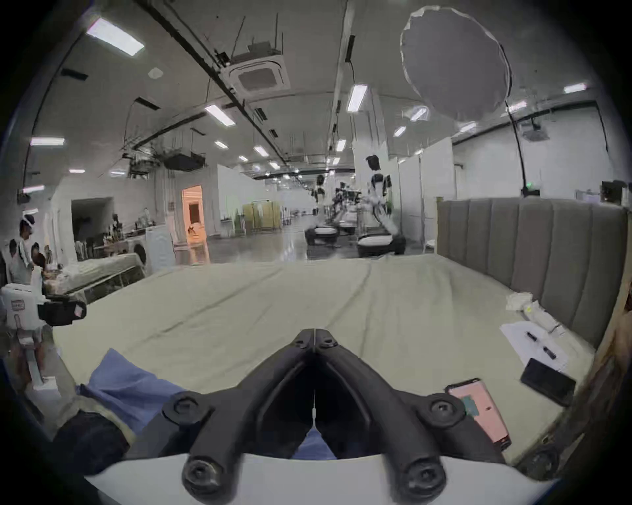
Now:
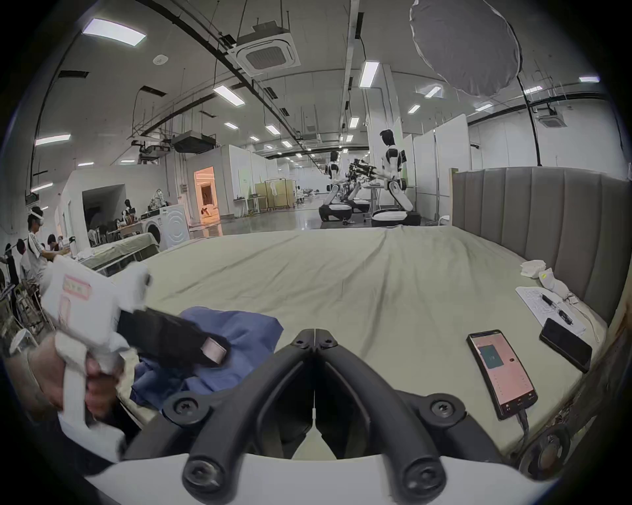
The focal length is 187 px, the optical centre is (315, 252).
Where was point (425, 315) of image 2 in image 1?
[406, 361]
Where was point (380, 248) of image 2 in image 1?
[364, 284]
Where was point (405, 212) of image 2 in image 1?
[390, 236]
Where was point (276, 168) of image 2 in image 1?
[264, 188]
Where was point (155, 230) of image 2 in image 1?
[141, 250]
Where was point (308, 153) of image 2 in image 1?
[295, 174]
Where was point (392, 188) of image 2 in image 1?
[377, 213]
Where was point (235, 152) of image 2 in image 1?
[223, 171]
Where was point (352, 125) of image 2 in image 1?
[338, 148]
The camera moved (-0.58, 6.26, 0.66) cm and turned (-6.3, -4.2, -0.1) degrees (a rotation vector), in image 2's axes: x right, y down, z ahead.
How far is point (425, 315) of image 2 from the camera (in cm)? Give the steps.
In image 1: (406, 361)
Lens distortion: too large to triangulate
Depth ≈ 30.6 cm
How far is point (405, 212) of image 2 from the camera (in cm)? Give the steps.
In image 1: (390, 236)
Lens distortion: too large to triangulate
Depth ≈ 236.0 cm
